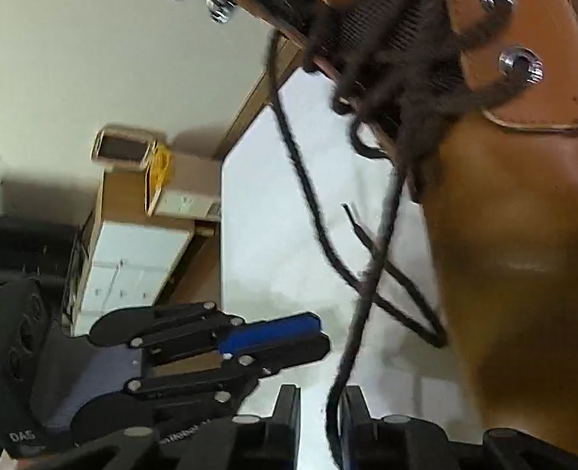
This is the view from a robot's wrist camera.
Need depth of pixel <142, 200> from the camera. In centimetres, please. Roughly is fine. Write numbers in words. two hundred thirty centimetres
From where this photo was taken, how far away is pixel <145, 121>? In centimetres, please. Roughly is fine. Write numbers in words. two hundred twenty-two centimetres
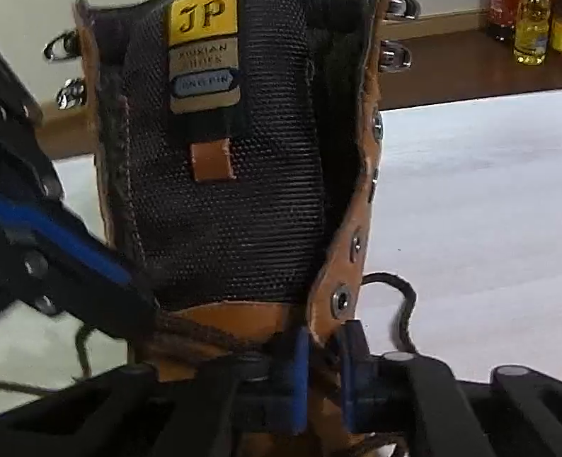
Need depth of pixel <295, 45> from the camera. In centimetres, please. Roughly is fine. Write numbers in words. fifteen centimetres
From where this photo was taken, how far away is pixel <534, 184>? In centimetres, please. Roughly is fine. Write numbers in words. thirty-one centimetres
